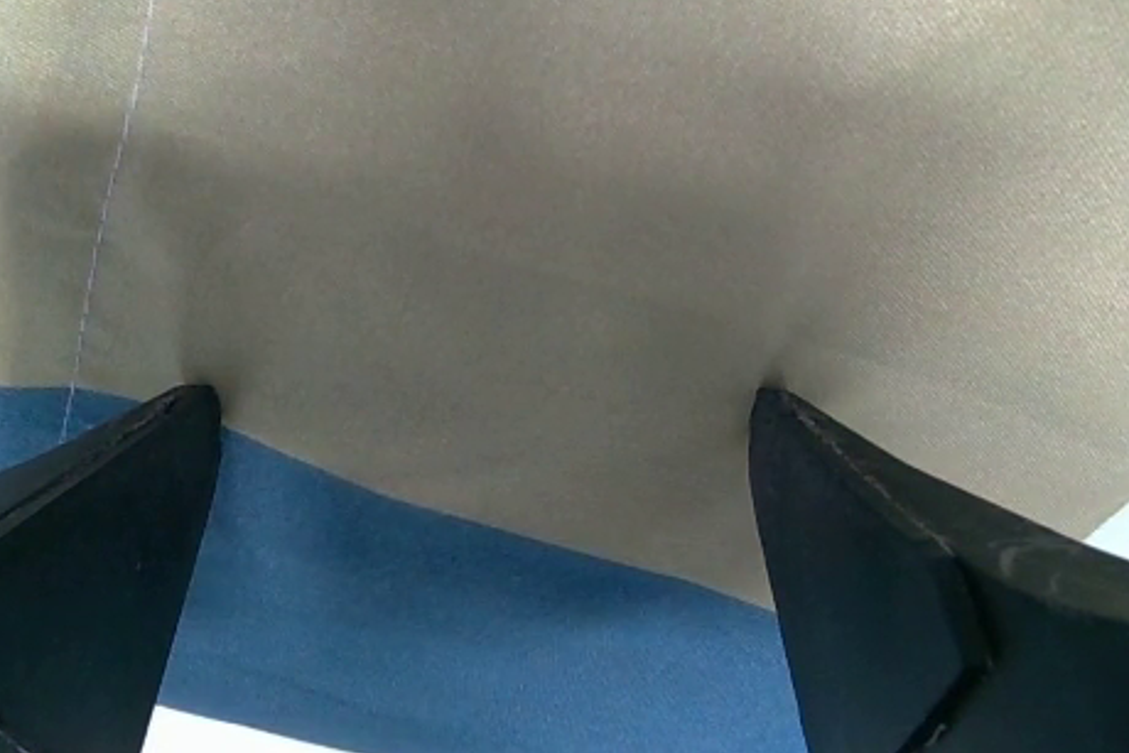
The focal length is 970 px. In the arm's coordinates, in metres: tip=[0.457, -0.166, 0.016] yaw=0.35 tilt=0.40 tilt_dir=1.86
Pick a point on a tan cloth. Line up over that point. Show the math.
Tan cloth: pixel (592, 69)
Going straight down, the gripper lands at: (476, 409)
Gap right in the image ≈ 0.015 m
Gap up in the image ≈ 0.053 m
Image right, in the arm's axes = (cos(yaw), sin(yaw)) = (cos(0.35), sin(0.35)) = (0.939, 0.343)
Image up, in the arm's axes = (-sin(yaw), cos(yaw)) = (-0.343, 0.939)
Move = gap right × image right + gap up × image up = 0.015 × (0.939, 0.343) + 0.053 × (-0.343, 0.939) = (-0.004, 0.055) m
Target = tip + move = (0.457, -0.166) + (-0.004, 0.055) = (0.453, -0.111) m
Distance to move = √((-0.004)² + 0.055²) = 0.055 m
Lined up before the move (within 0.02 m)? 0.055 ≥ 0.02, so no
